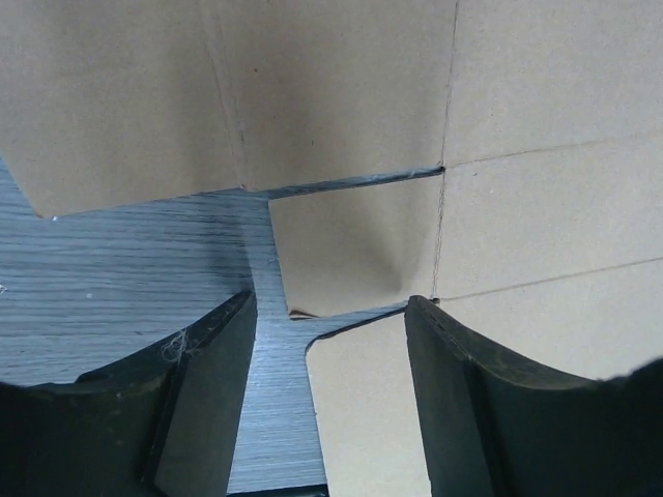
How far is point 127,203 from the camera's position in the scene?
120mm

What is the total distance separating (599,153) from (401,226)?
2.91 inches

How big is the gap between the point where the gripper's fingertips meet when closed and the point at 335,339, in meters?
0.029

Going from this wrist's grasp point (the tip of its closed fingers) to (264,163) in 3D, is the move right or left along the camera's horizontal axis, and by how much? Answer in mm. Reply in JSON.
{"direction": "left", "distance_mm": 18}

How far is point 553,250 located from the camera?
6.46 inches

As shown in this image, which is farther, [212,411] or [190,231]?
[190,231]

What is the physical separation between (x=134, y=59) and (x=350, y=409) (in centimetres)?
17.4

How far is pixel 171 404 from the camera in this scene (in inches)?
2.93

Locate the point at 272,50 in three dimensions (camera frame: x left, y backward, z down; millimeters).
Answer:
(15, -103, -51)

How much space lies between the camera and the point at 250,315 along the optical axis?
0.140m

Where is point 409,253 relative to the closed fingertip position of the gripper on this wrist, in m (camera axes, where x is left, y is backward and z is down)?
(-0.031, -0.001, -0.016)

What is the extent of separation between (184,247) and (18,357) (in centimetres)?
7.8

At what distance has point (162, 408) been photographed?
0.071m

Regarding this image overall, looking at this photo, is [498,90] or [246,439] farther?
[246,439]

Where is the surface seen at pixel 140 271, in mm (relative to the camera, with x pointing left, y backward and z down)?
(64, -134, 7)

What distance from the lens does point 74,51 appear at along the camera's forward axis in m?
0.095

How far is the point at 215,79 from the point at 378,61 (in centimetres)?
4.4

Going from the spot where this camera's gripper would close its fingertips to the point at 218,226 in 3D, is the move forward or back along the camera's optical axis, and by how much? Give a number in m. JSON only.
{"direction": "back", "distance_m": 0.020}

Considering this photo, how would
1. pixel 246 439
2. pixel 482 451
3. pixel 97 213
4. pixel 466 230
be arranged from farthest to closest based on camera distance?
pixel 246 439 → pixel 466 230 → pixel 97 213 → pixel 482 451

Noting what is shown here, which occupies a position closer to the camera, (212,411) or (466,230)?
(212,411)

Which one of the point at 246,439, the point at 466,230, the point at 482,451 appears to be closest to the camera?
the point at 482,451

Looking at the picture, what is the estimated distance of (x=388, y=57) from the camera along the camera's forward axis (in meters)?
0.110

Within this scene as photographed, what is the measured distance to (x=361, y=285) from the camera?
0.156 meters

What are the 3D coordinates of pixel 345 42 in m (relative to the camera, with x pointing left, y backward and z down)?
(-0.004, -0.105, -0.054)

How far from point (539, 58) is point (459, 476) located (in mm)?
114

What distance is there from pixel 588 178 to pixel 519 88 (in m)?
0.050

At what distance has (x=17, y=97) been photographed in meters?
0.099
